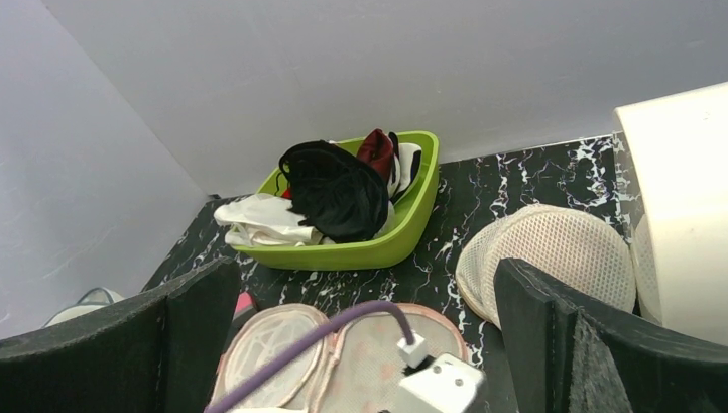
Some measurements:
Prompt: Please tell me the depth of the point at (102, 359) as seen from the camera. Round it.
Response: 0.08 meters

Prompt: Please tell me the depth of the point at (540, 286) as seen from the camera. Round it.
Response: 0.11 meters

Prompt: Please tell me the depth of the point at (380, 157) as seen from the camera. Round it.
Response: 0.74 meters

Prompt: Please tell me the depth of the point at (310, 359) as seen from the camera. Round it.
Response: 0.56 meters

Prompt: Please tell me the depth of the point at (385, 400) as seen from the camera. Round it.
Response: 0.49 meters

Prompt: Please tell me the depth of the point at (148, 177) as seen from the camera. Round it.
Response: 1.00 meters

